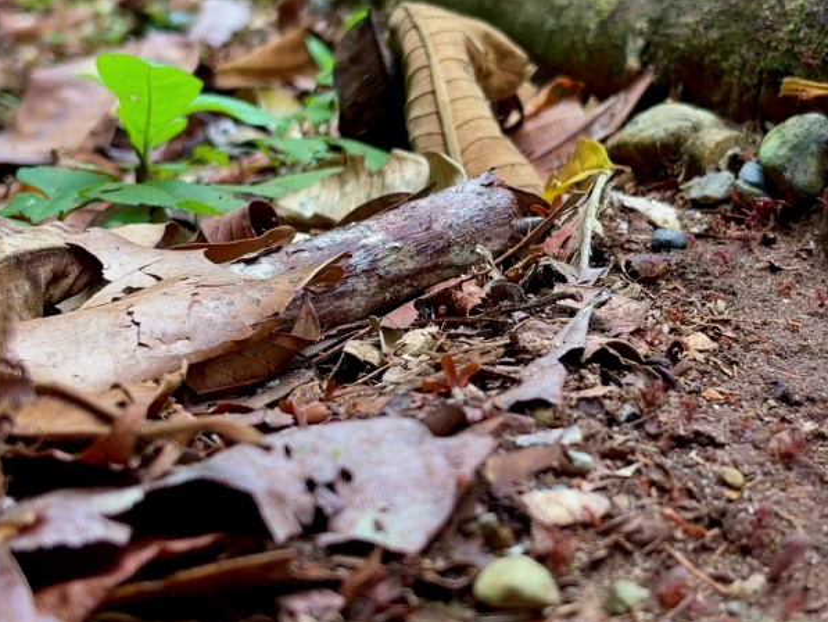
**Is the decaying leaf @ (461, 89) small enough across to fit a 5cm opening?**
no

